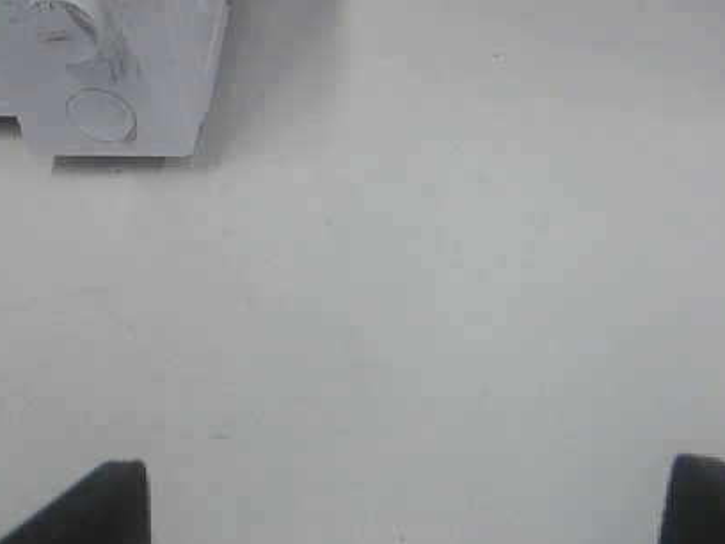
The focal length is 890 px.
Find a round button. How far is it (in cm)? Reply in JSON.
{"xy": [100, 116], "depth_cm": 49.0}
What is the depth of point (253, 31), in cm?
63.0
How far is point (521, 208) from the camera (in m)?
0.518
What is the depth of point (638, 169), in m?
0.545
